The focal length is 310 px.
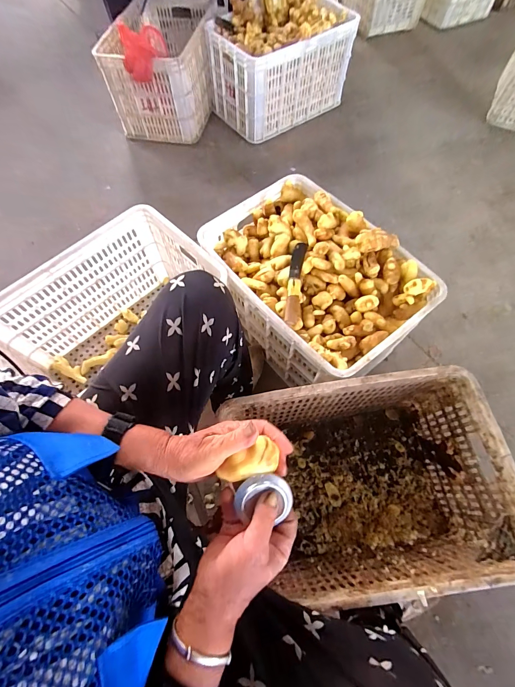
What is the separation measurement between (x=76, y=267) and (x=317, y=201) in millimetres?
641

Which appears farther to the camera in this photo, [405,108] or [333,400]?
[405,108]

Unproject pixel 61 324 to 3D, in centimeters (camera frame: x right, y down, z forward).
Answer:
(-56.2, -4.7, 87.3)

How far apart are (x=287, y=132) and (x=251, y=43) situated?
1.026 feet

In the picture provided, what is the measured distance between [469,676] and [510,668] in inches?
3.39

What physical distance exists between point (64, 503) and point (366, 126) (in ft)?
5.536

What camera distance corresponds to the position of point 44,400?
0.330m

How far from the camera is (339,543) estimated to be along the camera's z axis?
0.709 m

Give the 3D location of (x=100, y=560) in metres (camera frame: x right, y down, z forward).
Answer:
(-0.125, 0.174, 0.229)

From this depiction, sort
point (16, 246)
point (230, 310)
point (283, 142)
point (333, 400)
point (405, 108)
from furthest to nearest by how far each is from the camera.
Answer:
1. point (405, 108)
2. point (283, 142)
3. point (16, 246)
4. point (333, 400)
5. point (230, 310)

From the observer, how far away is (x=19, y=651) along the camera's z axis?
166mm

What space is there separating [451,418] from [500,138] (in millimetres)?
1431

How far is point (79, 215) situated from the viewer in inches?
50.47

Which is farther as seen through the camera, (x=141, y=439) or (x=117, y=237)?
(x=117, y=237)

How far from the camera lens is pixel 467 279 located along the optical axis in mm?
1121

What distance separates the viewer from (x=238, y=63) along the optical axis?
1226mm

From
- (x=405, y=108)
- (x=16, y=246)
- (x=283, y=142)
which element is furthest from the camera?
(x=405, y=108)

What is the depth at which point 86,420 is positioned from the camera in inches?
13.20

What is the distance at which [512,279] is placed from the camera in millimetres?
1116

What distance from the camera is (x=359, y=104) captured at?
4.871 ft

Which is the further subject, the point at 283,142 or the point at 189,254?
the point at 283,142

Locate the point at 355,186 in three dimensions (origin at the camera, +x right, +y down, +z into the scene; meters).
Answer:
(0.372, -0.585, 1.251)

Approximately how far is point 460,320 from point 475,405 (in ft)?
1.668
